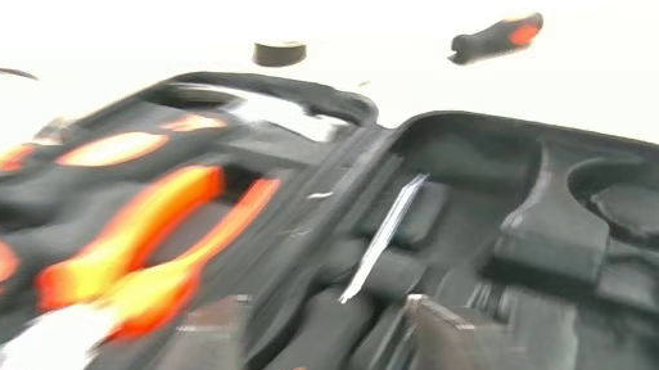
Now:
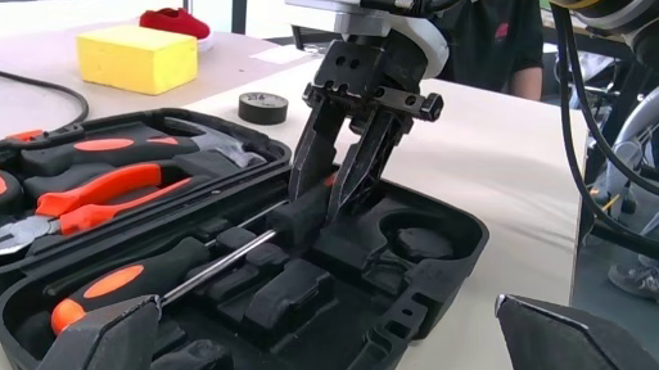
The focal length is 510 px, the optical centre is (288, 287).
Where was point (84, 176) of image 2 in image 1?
[105, 210]
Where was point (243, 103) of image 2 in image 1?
[260, 45]
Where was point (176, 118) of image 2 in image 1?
[193, 84]
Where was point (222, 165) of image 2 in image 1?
[296, 145]
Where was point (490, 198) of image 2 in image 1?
[632, 113]
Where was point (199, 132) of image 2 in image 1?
[237, 101]
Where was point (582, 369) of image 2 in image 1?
on the gripper
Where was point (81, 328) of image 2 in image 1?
on the gripper
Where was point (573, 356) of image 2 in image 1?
on the gripper
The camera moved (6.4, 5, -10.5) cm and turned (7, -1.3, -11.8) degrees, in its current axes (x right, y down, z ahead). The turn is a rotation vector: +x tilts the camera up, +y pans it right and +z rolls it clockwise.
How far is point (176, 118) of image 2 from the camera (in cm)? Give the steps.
In image 1: (193, 84)
Lens distortion: small
With the camera's turn undone = (193, 84) rotated by (-7, 1.3, 11.8) degrees = (244, 140)
Disparity in x = 244 − 176 = 68 px
Pixels from centre = 244 − 288 = -44 px
Depth = (focal length × move right − pixels from centre × move ahead) / disparity = (510 × 6.4 − (-44) × (-10.5)) / 68 = (3264 − 462) / 68 = 2802 / 68 = 41.2 cm
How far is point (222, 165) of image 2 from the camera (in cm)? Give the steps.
In image 1: (296, 145)
Lens distortion: small
With the camera's turn undone = (296, 145) rotated by (-7, 1.3, 11.8) degrees = (329, 215)
Disparity in x = 329 − 222 = 107 px
Pixels from centre = 329 − 288 = 41 px
Depth = (focal length × move right − pixels from centre × move ahead) / disparity = (510 × 6.4 − 41 × (-10.5)) / 107 = (3264 − (-430.5)) / 107 = 3694.5 / 107 = 34.5 cm
